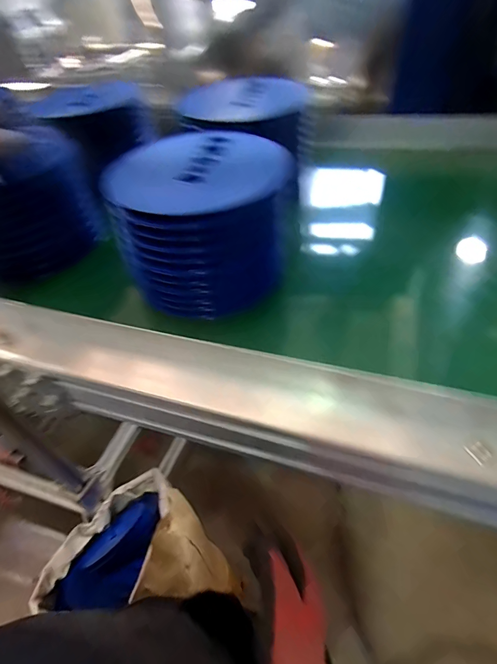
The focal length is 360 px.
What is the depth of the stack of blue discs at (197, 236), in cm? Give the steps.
Edges: (101, 177), (291, 177)
Actual size ≈ 20.9 cm
Size in the image = 291 - 101 = 190 px
Distance from the camera = focal length · actual size / size in the image = 360 · 20.9 / 190 = 39.6 cm
